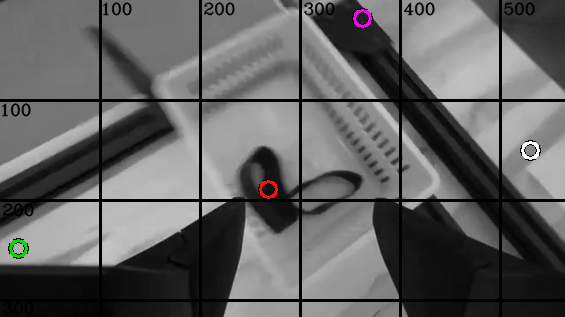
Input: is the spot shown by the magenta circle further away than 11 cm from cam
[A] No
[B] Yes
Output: B
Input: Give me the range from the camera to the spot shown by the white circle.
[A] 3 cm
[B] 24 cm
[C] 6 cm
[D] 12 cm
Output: B
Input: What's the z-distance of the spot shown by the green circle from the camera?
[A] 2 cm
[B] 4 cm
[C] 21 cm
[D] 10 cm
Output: C
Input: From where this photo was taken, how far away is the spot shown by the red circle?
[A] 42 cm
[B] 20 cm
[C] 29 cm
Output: B
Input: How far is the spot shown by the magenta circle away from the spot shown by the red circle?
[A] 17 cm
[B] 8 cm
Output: A
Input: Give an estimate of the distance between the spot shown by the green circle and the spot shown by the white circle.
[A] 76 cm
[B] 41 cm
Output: B
